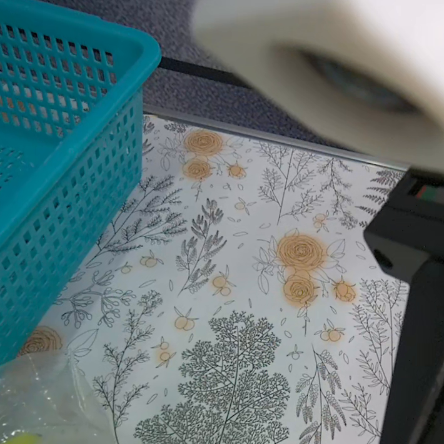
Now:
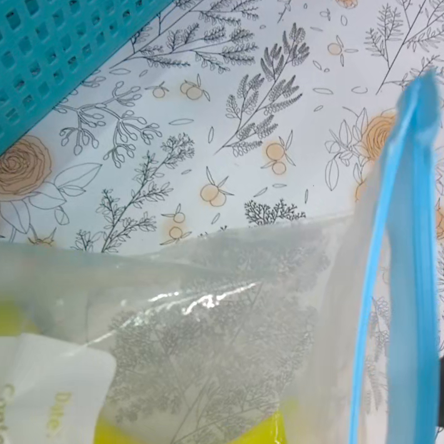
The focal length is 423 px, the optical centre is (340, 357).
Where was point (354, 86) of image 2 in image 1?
[261, 224]
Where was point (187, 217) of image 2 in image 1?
[170, 343]
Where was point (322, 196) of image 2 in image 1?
[261, 299]
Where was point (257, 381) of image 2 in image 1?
[254, 436]
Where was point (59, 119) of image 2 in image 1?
[58, 308]
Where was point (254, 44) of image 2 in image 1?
[184, 219]
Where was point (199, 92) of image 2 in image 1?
[154, 261]
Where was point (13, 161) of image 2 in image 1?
[31, 347]
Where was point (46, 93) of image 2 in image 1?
[42, 295]
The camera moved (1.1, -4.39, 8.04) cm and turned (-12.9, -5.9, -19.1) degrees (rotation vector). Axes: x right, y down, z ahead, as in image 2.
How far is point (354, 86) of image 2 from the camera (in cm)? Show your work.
Match in image 1: (261, 224)
Lens distortion: small, but non-square pixels can throw off triangulation
Estimated depth ≈ 27.9 cm
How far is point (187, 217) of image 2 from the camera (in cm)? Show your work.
Match in image 1: (170, 343)
Lens distortion: small, but non-square pixels can throw off triangulation
Estimated depth ≈ 23.7 cm
